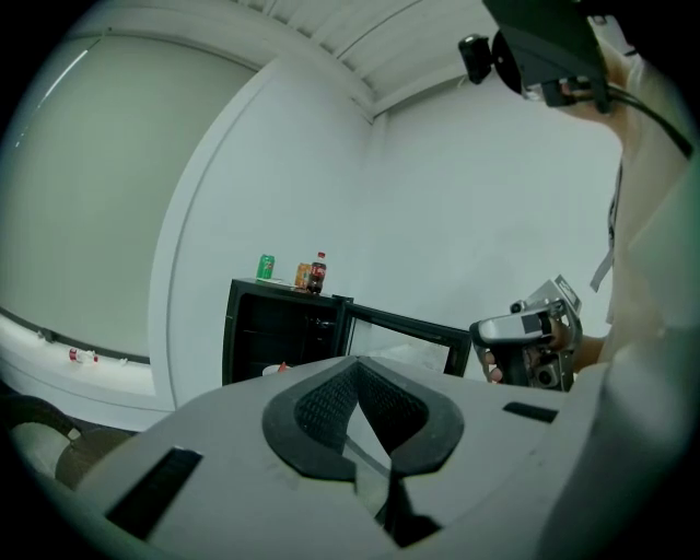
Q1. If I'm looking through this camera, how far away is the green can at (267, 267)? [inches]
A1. 26.2 inches

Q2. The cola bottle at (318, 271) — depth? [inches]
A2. 24.2 inches

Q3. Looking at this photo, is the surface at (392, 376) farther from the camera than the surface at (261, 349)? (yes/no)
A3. no

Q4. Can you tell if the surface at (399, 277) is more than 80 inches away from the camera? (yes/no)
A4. no

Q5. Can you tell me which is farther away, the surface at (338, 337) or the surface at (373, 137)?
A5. the surface at (373, 137)

